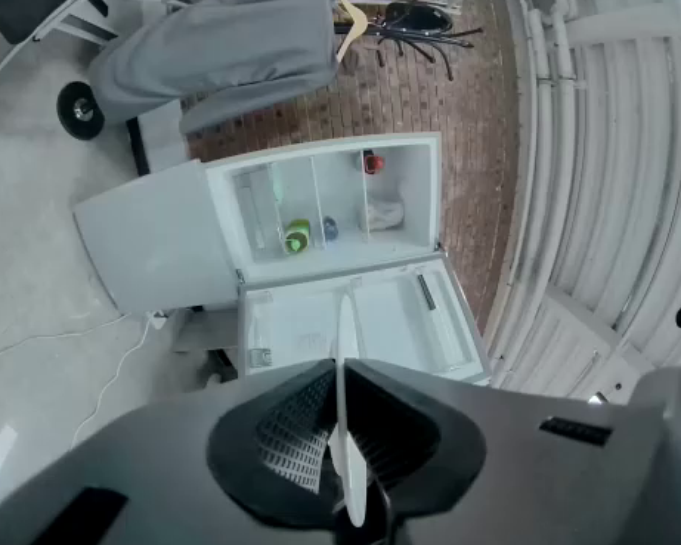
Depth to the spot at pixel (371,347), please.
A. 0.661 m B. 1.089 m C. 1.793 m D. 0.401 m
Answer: A.
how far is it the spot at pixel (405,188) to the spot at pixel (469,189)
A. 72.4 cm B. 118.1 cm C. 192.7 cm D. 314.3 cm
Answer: A.
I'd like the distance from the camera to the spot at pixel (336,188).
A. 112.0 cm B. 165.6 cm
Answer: A.
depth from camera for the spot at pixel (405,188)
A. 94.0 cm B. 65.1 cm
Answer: A.
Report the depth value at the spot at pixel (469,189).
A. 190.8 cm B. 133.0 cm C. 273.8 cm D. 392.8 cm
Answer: B.
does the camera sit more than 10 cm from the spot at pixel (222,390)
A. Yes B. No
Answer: B.
